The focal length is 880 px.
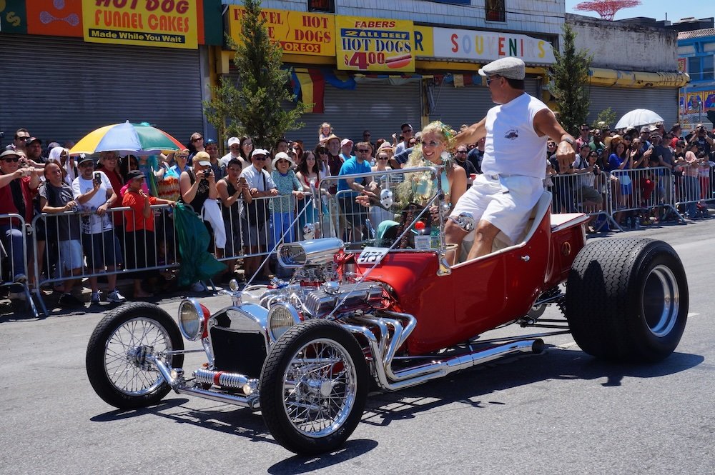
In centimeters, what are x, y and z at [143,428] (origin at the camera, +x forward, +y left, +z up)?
(518, 126, -113)

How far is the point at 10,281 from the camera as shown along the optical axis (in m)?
9.87

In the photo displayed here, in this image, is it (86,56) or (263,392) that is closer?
(263,392)

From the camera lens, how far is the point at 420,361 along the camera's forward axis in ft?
18.7

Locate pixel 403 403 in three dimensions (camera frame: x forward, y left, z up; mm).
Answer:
(5492, -288, -1041)

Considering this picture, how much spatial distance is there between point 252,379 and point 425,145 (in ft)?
8.05

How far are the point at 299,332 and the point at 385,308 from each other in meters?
1.08

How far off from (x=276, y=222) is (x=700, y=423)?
320 inches

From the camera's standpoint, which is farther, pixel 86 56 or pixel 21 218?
pixel 86 56

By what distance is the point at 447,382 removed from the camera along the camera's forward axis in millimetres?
5996

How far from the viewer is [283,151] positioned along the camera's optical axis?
1427 cm

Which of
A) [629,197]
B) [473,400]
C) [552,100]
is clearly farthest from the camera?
[552,100]

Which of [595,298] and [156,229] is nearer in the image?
[595,298]

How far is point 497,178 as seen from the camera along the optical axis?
6.43 m

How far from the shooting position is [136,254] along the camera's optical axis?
10.9 meters

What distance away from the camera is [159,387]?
5672 mm

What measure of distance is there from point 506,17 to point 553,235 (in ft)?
71.3

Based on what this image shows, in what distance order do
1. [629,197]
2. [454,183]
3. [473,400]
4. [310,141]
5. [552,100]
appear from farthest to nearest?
[552,100], [310,141], [629,197], [454,183], [473,400]

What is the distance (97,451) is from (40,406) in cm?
133

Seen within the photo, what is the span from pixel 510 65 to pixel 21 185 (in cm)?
625

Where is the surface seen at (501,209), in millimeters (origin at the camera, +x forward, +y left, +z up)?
(6184, -1013, 196)

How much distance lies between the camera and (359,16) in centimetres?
2194

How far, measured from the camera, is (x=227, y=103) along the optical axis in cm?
1677
